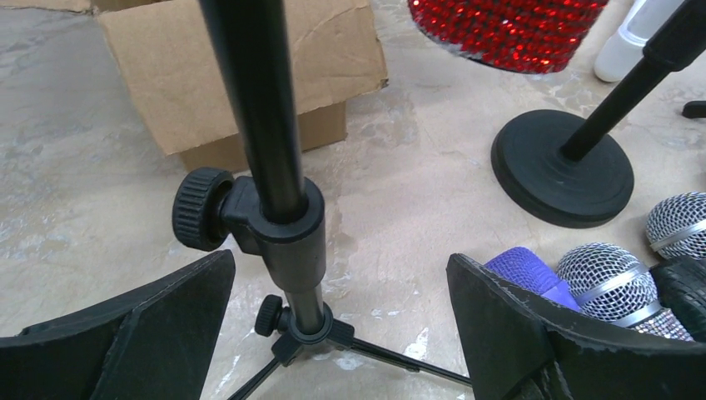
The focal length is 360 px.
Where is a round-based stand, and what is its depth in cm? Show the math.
Location: (574, 193)
Endpoints: (502, 129), (622, 209)
Size in the image = √((622 − 502)² + (209 − 129)²) = 144 px
Actual size ≈ 10.6 cm
Depth = focal length × actual size ÷ size in the image = 360 × 10.6 ÷ 144 = 26.5 cm
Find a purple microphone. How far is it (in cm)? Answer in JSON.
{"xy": [515, 266], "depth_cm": 20.0}
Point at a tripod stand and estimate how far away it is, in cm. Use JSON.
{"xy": [263, 208], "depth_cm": 8.0}
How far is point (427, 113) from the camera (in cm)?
31.9
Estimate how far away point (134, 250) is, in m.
0.238
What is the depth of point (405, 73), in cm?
34.5
